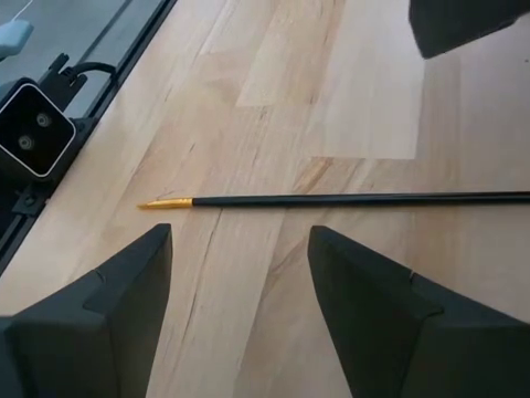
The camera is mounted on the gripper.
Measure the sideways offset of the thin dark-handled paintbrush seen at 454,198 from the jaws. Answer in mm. My estimate is 75 mm to the right.
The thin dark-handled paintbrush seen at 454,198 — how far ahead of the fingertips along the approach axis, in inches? 0.8 in in the pointing direction.
